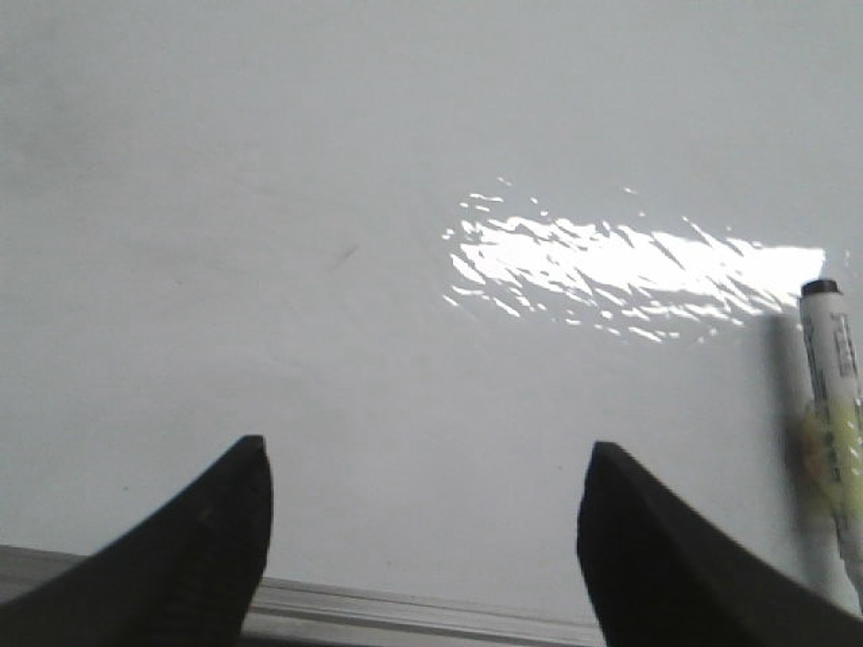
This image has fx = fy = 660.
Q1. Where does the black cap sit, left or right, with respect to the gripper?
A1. right

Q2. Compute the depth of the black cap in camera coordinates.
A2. 26.6 centimetres

